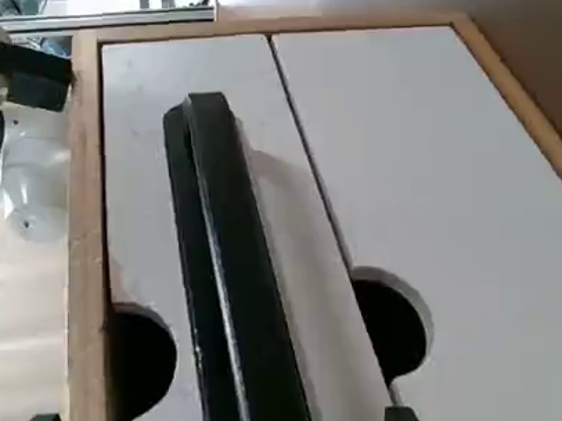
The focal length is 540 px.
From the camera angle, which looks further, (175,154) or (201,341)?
(175,154)

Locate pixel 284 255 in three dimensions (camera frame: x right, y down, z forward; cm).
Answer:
(0.1, 1.6, 18.9)

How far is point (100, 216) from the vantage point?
191mm

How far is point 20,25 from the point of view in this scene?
1.282 metres

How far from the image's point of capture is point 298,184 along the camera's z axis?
0.211 metres

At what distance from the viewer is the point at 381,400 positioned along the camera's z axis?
6.16 inches

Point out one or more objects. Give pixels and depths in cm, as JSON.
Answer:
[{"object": "black handle", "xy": [238, 346], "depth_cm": 13.2}, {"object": "drawer", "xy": [140, 194], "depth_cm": 20.2}]

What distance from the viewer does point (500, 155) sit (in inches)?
9.04

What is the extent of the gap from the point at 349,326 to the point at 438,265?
0.139 ft

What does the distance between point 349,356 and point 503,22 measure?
0.643ft

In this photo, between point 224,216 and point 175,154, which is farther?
point 175,154

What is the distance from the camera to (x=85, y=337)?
0.527 ft

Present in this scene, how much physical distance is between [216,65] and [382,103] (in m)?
0.079

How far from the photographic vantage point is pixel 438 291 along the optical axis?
184 millimetres

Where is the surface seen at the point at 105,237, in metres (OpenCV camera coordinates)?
(-0.063, 0.010, 0.189)

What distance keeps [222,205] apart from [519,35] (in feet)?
0.604

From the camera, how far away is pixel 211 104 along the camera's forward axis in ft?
0.623

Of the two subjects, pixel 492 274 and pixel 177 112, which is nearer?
pixel 492 274
